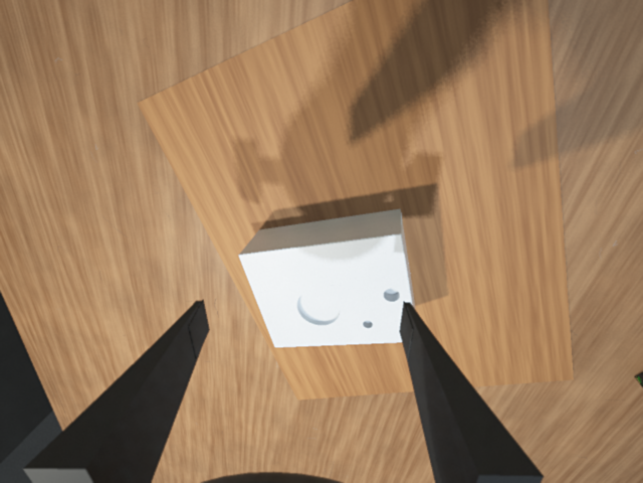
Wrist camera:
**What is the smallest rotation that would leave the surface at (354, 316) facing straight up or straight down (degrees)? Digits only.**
0

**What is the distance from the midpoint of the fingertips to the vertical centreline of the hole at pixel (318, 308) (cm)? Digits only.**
5

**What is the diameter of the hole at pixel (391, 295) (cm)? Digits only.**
1

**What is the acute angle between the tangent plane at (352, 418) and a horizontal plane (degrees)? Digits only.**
0

